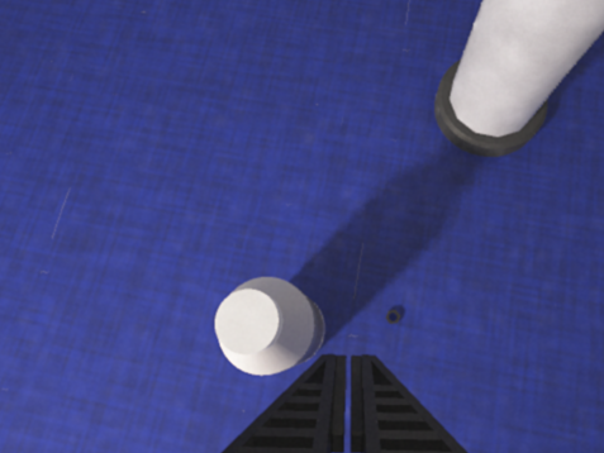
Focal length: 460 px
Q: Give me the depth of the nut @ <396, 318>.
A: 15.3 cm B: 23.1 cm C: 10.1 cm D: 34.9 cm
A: D
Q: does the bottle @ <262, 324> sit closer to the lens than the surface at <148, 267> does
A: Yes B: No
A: A
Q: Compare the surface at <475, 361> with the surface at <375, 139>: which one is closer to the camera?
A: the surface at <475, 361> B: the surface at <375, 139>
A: A
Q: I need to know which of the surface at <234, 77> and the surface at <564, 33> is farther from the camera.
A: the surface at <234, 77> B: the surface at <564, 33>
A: A
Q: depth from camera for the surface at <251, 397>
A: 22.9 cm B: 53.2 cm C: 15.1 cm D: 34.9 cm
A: D
